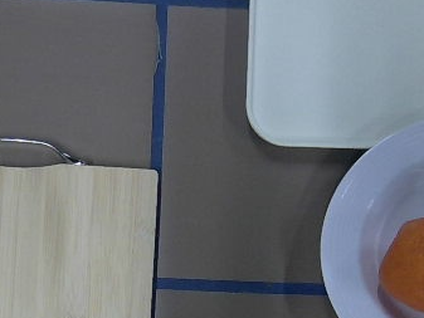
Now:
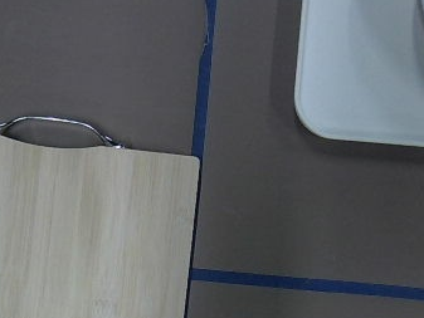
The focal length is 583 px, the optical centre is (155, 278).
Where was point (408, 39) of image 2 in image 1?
[353, 47]
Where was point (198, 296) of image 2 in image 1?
[163, 304]
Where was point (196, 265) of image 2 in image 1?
[160, 275]
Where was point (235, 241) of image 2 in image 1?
[197, 250]
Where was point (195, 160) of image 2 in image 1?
[154, 173]
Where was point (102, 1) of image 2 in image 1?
[57, 25]
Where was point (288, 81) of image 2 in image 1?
[240, 92]
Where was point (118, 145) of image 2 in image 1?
[79, 162]
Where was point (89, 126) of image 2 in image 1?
[50, 145]
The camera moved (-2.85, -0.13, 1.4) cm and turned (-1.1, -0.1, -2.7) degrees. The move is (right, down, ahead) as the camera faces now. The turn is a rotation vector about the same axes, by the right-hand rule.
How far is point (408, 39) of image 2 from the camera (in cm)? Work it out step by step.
Match in image 1: (353, 47)
Lens distortion: small
With the camera's turn undone = (353, 47) rotated by (1.1, 0.1, 2.7) degrees = (367, 44)
Disparity in x = 367 - 408 = -41 px
Pixels from centre = 367 - 155 = 212 px
Depth = (focal length * move right - pixels from centre * move ahead) / disparity = (583 * (-2.85) - 212 * 1.4) / (-41) = (-1661.55 - 296.8) / (-41) = -1958.35 / (-41) = 47.8 cm
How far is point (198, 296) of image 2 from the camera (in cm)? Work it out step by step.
Match in image 1: (163, 304)
Lens distortion: small
With the camera's turn undone = (163, 304) rotated by (1.1, 0.1, 2.7) degrees = (163, 293)
Disparity in x = 163 - 198 = -35 px
Pixels from centre = 163 - 155 = 8 px
Depth = (focal length * move right - pixels from centre * move ahead) / disparity = (583 * (-2.85) - 8 * 1.4) / (-35) = (-1661.55 - 11.2) / (-35) = -1672.75 / (-35) = 47.8 cm
